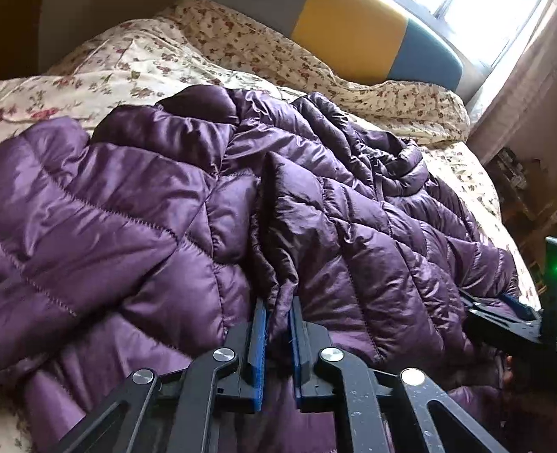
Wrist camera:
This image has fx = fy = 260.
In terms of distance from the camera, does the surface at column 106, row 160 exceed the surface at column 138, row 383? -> Yes.
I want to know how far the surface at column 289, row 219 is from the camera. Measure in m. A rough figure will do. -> 0.13
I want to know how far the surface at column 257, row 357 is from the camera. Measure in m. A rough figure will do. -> 0.08
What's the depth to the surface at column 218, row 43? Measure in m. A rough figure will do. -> 0.65
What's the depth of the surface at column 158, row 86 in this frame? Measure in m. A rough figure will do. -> 0.24
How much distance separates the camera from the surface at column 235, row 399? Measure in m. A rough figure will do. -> 0.06
